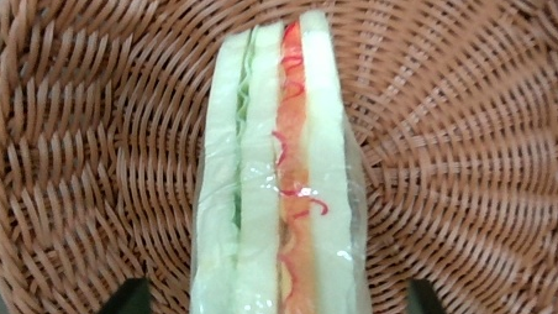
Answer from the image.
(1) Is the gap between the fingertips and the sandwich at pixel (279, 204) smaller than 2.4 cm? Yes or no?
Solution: no
